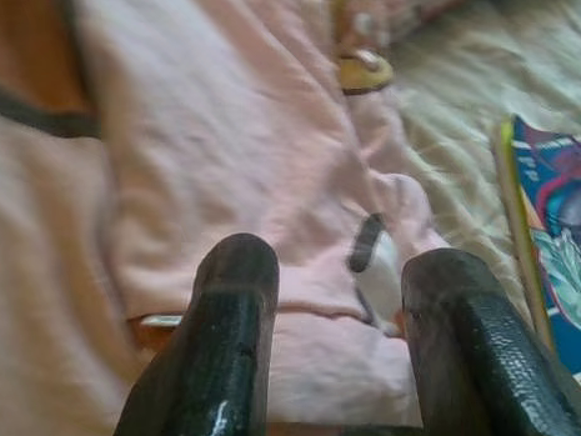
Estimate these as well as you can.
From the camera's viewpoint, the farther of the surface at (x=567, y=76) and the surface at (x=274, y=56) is the surface at (x=567, y=76).
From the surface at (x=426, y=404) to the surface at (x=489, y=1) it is 415 mm.
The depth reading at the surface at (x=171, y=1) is 217 mm.
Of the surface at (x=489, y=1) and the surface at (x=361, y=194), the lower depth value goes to the surface at (x=361, y=194).
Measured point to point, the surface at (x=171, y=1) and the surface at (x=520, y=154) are 223 mm apart.
